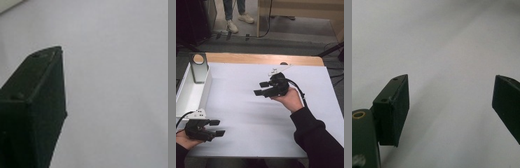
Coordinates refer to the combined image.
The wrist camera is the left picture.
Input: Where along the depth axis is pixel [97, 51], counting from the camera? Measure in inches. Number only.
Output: 10.8
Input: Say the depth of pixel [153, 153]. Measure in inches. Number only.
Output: 8.2
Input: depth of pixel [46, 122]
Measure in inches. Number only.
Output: 3.5
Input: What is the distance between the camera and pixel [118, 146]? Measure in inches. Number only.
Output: 8.7
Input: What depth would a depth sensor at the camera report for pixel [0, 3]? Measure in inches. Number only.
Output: 13.1
